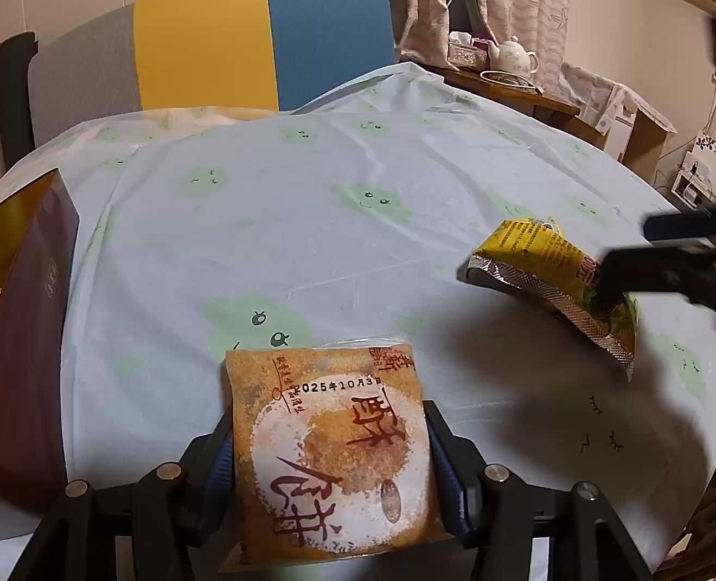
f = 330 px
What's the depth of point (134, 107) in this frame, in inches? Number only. 25.7
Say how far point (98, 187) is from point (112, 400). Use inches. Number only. 11.2
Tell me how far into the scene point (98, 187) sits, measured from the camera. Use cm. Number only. 26.6
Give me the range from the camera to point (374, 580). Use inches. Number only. 2.9
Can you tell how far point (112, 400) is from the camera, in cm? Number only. 10.8
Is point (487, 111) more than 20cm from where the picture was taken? yes
